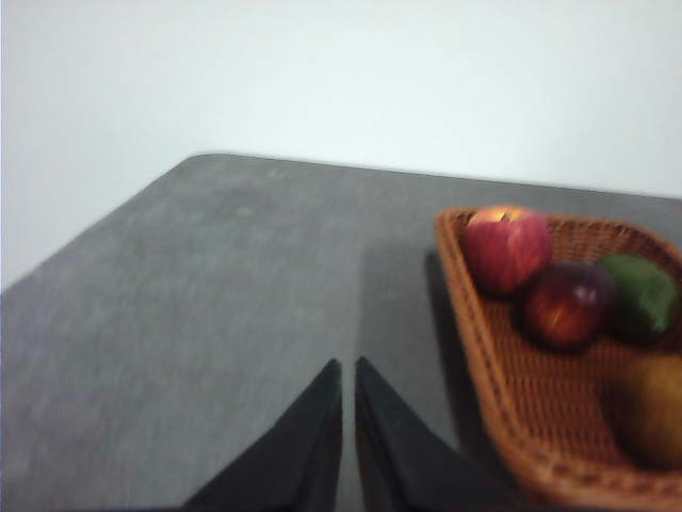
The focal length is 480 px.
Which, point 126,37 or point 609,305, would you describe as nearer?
point 609,305

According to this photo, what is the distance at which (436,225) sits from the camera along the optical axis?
1.344 ft

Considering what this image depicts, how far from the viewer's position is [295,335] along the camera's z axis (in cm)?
35.6

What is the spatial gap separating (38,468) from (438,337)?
0.849ft

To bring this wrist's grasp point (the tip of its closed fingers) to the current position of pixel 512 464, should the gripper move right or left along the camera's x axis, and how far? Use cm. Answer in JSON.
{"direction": "right", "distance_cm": 6.8}

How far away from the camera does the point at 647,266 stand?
362mm

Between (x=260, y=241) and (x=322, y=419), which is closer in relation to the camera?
(x=322, y=419)

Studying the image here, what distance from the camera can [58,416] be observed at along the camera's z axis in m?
0.274

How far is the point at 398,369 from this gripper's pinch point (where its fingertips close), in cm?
21.4

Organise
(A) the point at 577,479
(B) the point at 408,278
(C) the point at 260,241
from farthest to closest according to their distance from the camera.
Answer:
1. (C) the point at 260,241
2. (B) the point at 408,278
3. (A) the point at 577,479

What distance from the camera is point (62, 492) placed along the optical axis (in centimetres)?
23.4

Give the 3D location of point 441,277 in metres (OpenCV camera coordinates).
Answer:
(0.085, 0.020, 0.446)

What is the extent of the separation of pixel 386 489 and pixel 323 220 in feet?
1.544

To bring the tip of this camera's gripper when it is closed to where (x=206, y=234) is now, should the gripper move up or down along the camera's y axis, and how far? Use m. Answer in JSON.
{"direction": "up", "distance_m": 0.052}

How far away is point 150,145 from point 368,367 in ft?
2.370

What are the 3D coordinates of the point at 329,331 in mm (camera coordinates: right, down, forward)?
(-15, 56, 363)

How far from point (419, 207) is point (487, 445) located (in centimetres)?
36.5

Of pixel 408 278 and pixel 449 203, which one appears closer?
pixel 408 278

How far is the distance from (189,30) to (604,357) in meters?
0.629

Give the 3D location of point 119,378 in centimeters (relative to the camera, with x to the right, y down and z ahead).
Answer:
(-14.3, 7.6, 30.5)

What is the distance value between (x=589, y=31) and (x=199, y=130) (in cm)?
55.0

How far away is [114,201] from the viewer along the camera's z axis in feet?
2.593

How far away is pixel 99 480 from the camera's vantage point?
24.1cm

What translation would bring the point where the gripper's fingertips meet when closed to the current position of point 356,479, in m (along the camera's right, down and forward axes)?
(0.003, 0.086, 0.130)

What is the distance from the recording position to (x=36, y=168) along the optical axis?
0.766 m

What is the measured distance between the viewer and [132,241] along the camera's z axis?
46.5 cm

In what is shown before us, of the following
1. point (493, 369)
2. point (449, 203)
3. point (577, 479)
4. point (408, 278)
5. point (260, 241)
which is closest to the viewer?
point (577, 479)
